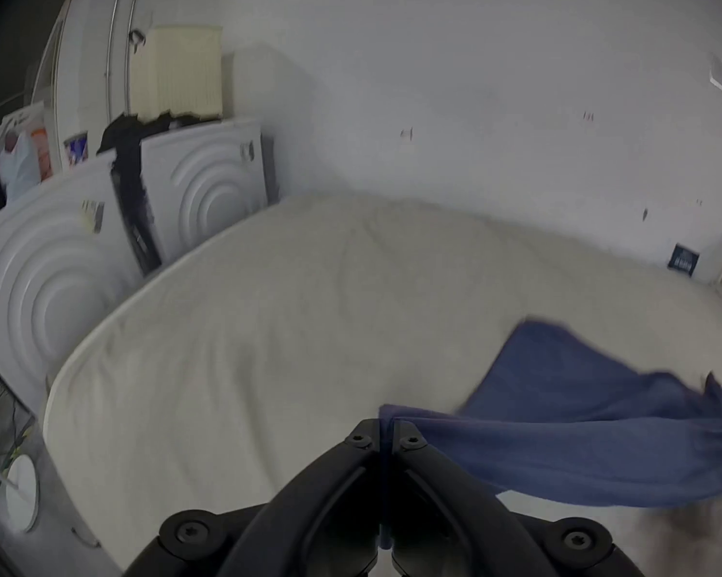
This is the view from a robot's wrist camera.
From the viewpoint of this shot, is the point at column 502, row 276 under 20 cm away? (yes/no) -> No.
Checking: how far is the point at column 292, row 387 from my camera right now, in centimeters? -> ~32.9 cm.
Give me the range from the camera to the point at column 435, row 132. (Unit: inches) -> ~34.5 in.
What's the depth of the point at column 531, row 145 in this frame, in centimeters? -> ~75.4 cm.
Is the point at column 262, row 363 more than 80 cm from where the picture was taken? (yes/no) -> No.
